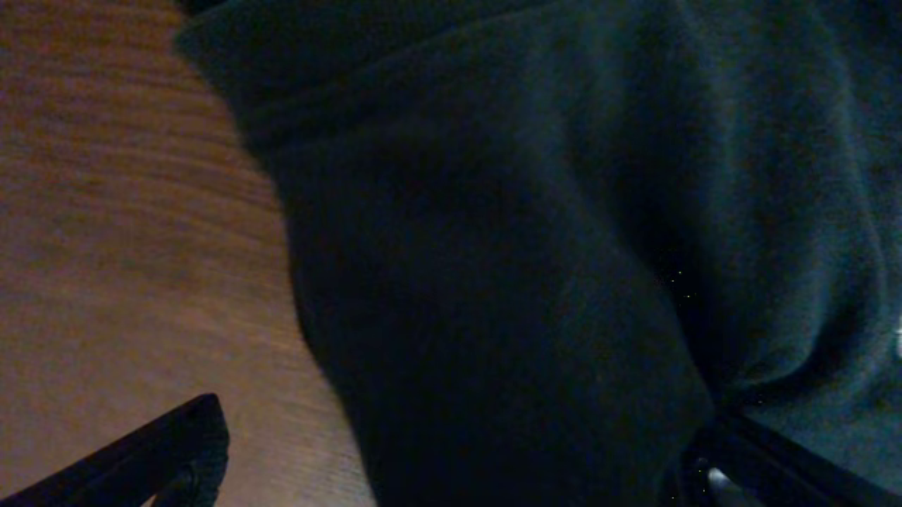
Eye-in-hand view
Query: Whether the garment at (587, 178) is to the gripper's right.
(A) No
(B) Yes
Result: (B) Yes
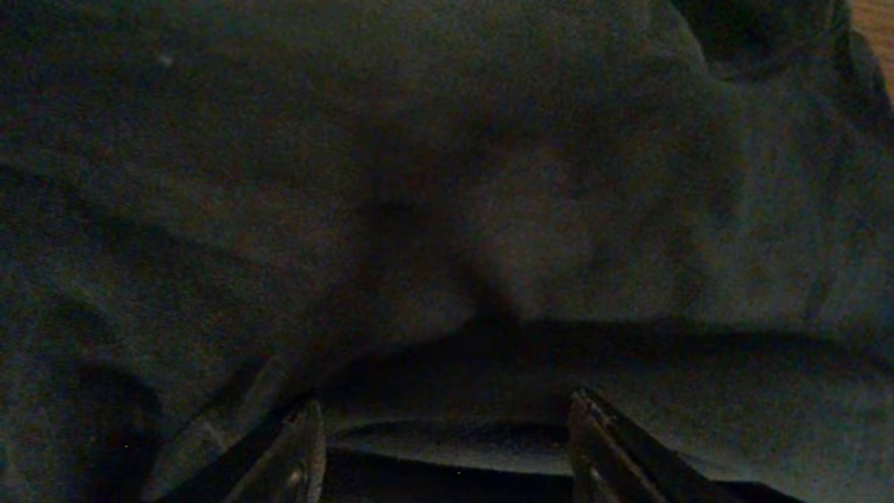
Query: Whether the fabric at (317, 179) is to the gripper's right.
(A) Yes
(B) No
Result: (B) No
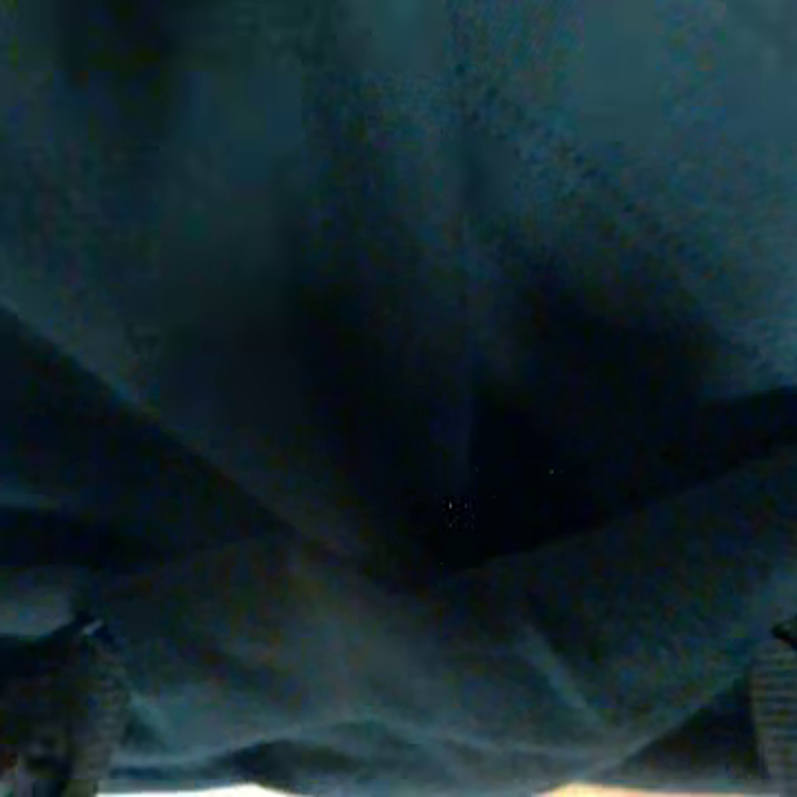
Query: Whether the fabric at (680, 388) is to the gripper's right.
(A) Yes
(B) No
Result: (A) Yes
